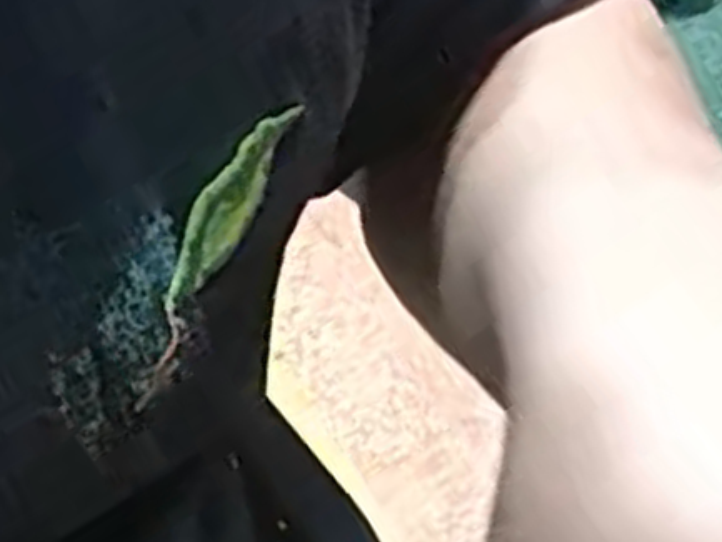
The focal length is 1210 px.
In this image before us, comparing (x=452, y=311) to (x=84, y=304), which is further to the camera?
(x=452, y=311)

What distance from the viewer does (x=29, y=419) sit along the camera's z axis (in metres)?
0.218

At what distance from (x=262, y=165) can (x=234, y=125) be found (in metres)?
0.012

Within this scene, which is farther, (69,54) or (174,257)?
(174,257)

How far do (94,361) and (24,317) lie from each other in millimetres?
18

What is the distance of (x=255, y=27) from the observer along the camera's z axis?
0.238 m

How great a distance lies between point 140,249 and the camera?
230 mm

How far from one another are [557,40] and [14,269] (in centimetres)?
19.2

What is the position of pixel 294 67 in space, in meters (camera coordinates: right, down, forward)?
(-0.014, -0.042, 0.250)

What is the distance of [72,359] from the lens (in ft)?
0.730

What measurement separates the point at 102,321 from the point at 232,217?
0.036 meters

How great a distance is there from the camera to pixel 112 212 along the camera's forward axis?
222 mm

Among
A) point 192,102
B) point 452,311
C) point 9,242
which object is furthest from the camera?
point 452,311

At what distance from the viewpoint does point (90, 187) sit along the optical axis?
0.715ft

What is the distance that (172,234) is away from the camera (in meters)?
0.236

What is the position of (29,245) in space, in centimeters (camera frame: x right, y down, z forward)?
(-5.9, -0.4, 21.1)

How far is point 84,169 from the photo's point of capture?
0.217 metres

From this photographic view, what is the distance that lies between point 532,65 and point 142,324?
0.497 ft

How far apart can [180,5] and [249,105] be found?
0.027 meters

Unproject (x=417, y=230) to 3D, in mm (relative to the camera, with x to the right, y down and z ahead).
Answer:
(16, -12, 358)

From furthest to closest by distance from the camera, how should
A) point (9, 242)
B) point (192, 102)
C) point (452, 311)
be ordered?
point (452, 311) → point (192, 102) → point (9, 242)

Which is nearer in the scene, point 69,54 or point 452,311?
point 69,54

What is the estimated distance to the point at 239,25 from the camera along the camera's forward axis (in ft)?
0.773
